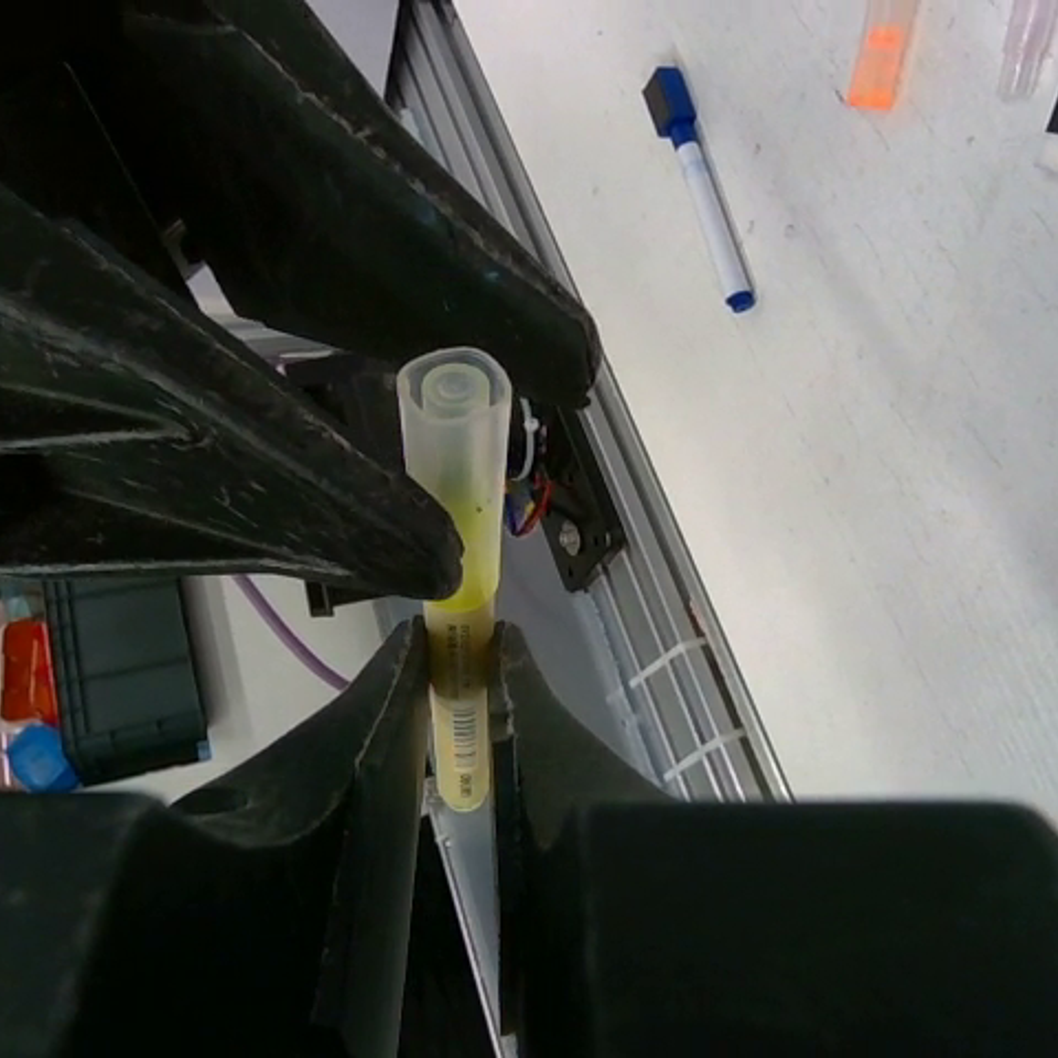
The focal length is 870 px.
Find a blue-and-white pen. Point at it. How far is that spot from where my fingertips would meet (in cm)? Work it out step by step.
Where the fingertips would meet: at (461, 638), depth ≈ 14.9 cm
Blue-and-white pen: at (666, 93), depth ≈ 33.7 cm
Ahead = object depth - fingertip depth = 33.7 - 14.9 = 18.8 cm
Right of the fingertips ≈ 7.2 cm
Down from the fingertips ≈ -19.3 cm
Straight-line distance = √(ahead² + right² + down²) = √(18.8² + 7.2² + (-19.3)²) = 27.9 cm
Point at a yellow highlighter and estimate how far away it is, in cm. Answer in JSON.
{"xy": [457, 395], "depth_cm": 9.8}
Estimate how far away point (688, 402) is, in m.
0.378
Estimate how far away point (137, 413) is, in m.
0.102
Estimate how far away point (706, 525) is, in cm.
38.0
